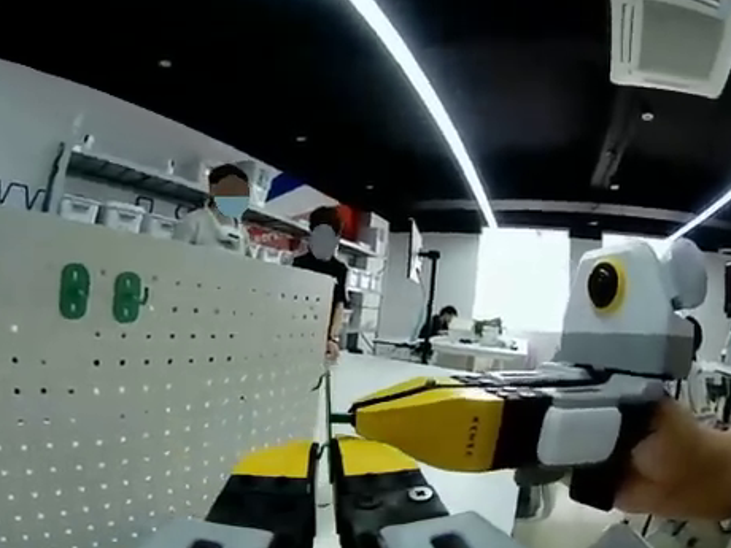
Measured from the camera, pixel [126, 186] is 2.20 m away.
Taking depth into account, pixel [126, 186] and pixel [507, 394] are 3.00 m apart.
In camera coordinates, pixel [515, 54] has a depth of 1.90 m.
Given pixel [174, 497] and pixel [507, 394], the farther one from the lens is pixel [174, 497].
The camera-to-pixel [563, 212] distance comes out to 4.70 m.
